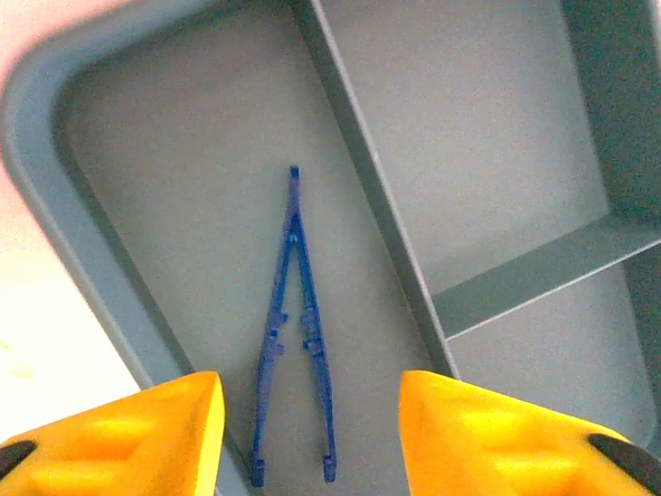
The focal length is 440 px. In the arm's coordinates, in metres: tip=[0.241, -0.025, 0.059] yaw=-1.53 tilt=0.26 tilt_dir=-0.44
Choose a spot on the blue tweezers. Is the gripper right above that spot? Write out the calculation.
Blue tweezers: pixel (312, 317)
Where the gripper would land: (292, 313)
Error right in the image ≈ 0.006 m
Error up in the image ≈ -0.001 m
Image right, in the arm's axes = (cos(yaw), sin(yaw)) = (cos(-1.53), sin(-1.53)) = (0.041, -0.999)
Image up, in the arm's axes = (-sin(yaw), cos(yaw)) = (0.999, 0.041)
Move = error right × image right + error up × image up = 0.006 × (0.041, -0.999) + (-0.001) × (0.999, 0.041) = (-0.001, -0.006) m
Goal = tip + move = (0.241, -0.025) + (-0.001, -0.006) = (0.240, -0.031) m
Length of the move = √((-0.001)² + (-0.006)²) = 0.006 m
Lined up (within 0.02 m)? 0.006 < 0.02, so yes
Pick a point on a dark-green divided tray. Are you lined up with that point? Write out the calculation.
Dark-green divided tray: pixel (41, 187)
Where the gripper would land: (292, 313)
Error right in the image ≈ -0.057 m
Error up in the image ≈ 0.044 m
Image right, in the arm's axes = (cos(yaw), sin(yaw)) = (cos(-1.53), sin(-1.53)) = (0.041, -0.999)
Image up, in the arm's axes = (-sin(yaw), cos(yaw)) = (0.999, 0.041)
Move = error right × image right + error up × image up = -0.057 × (0.041, -0.999) + 0.044 × (0.999, 0.041) = (0.042, 0.059) m
Goal = tip + move = (0.241, -0.025) + (0.042, 0.059) = (0.283, 0.034) m
Length of the move = √(0.042² + 0.059²) = 0.072 m
Lined up (within 0.02 m)? 0.072 ≥ 0.02, so no
